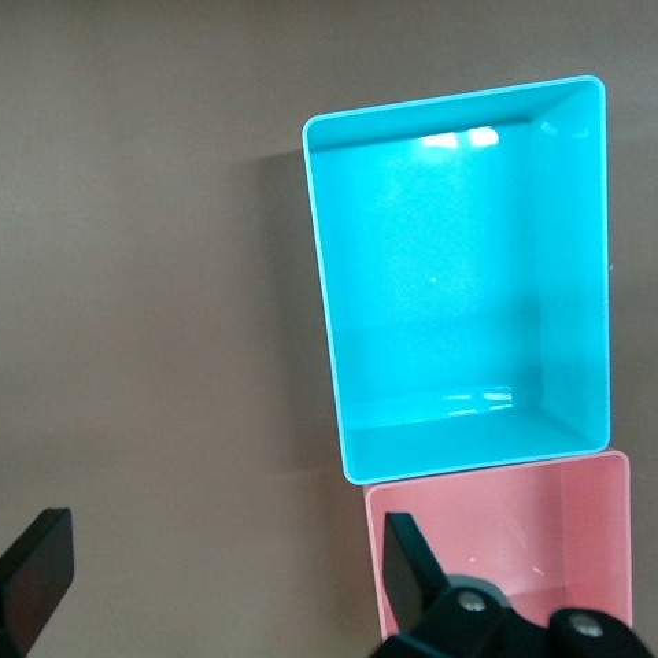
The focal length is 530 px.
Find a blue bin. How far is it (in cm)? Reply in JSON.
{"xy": [458, 204], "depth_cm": 53.1}
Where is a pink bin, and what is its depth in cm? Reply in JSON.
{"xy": [540, 528], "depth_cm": 59.0}
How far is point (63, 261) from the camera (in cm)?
54.2
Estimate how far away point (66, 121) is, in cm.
51.8
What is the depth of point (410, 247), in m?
0.539
